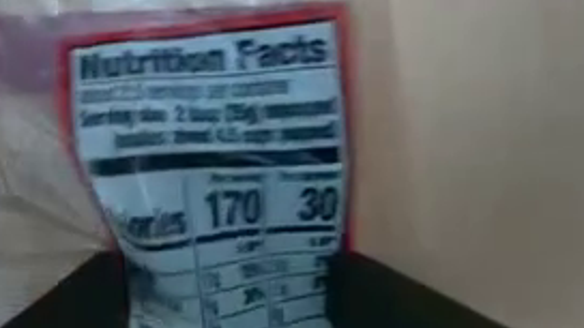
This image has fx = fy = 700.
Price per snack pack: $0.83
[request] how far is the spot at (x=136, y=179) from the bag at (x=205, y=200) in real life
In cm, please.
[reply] About 1.0 cm apart.
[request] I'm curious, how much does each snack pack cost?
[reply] $0.83 per pack
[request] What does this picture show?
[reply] It is a blurry close-up of a red-bordered nutrition facts label on plastic packaging, with dark gripper tips at the bottom and a beige surface behind.
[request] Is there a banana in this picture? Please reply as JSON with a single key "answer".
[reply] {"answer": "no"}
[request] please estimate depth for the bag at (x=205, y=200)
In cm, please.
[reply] 9.0 cm from the camera.
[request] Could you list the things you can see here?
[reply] A clear plastic package with a nutrition label, two dark gripper fingers and a plain beige surface.
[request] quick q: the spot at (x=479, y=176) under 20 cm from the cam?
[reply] yep
